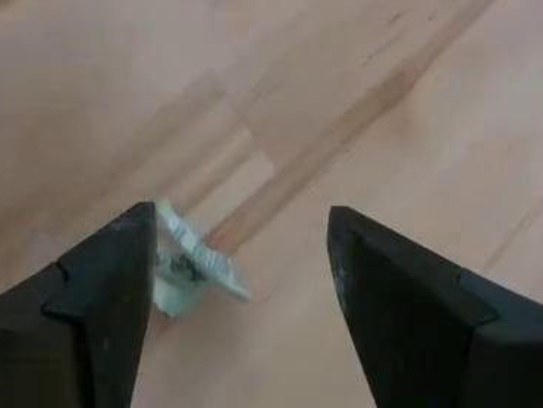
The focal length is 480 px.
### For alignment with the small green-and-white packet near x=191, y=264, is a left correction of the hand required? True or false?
true

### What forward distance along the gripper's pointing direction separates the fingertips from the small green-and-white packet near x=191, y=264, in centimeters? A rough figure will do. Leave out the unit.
3

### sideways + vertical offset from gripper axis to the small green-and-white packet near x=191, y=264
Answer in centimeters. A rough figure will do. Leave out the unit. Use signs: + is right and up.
(-1, -3)

